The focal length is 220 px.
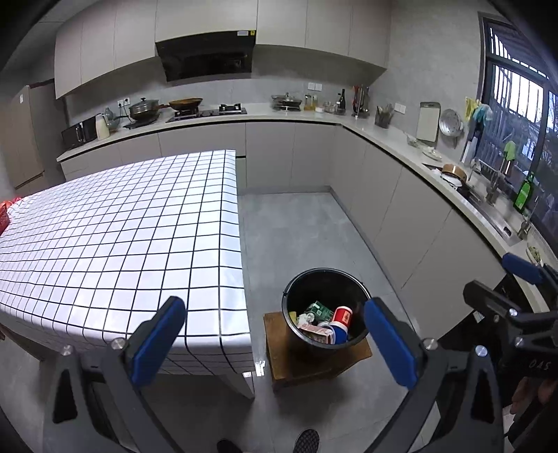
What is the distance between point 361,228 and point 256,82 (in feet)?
5.781

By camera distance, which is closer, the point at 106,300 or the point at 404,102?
the point at 106,300

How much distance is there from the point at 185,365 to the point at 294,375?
424 millimetres

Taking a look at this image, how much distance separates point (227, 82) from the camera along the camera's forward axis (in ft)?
5.587

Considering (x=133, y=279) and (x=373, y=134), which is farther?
(x=373, y=134)

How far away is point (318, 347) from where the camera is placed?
0.413 meters

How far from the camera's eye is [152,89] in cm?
155.3

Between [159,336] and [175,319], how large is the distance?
1.7 centimetres

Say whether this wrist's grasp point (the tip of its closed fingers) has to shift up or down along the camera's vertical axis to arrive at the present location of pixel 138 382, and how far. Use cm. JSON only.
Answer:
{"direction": "down", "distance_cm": 1.9}

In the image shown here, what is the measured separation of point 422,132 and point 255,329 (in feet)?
6.285

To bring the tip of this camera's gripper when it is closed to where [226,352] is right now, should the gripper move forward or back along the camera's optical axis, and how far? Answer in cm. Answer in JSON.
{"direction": "forward", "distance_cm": 11.3}

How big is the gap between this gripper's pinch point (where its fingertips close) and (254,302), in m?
1.154

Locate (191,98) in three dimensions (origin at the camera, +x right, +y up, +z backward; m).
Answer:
(-0.763, 1.310, -1.595)

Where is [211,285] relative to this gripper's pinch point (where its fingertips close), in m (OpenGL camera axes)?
(-0.089, -0.035, -0.166)

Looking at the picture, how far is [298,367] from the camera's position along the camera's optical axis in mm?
583

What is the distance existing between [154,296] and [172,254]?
8.8 centimetres

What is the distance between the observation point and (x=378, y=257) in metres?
1.439

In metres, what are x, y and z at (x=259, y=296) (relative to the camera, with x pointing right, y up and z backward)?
(-0.074, -0.356, -1.257)

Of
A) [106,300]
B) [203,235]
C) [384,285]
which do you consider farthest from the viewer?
[384,285]

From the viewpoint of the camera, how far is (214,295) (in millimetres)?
284

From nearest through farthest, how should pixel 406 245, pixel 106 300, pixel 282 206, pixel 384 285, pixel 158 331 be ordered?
pixel 158 331
pixel 106 300
pixel 406 245
pixel 384 285
pixel 282 206

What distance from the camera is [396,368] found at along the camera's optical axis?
0.215 ft

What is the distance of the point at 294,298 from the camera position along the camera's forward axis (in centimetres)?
57.4

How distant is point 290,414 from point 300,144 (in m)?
1.974

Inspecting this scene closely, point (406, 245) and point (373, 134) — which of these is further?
point (373, 134)

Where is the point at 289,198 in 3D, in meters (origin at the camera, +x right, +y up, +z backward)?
(0.169, 0.391, -2.083)

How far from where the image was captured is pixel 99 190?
518mm
